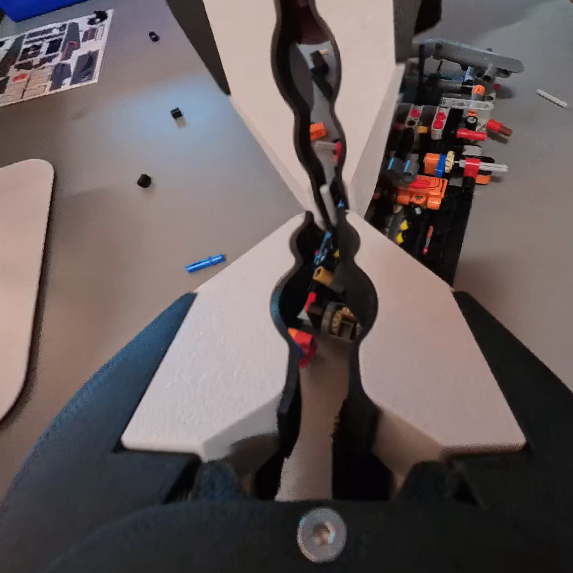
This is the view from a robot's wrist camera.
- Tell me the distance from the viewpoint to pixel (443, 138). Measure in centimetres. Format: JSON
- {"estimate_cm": 22.7}
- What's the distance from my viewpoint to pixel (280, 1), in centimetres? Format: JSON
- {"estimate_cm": 12.5}
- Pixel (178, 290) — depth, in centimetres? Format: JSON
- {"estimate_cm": 25.6}
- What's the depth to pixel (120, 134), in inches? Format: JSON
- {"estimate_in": 13.7}
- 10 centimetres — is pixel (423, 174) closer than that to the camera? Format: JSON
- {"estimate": false}
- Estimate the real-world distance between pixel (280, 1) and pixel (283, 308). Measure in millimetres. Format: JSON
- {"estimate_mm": 102}
